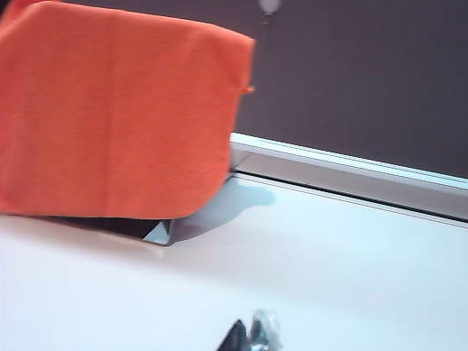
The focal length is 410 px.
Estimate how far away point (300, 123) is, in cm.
71.9
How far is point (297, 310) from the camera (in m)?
0.37
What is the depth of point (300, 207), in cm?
55.9
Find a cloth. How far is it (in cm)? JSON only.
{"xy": [113, 111], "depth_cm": 43.3}
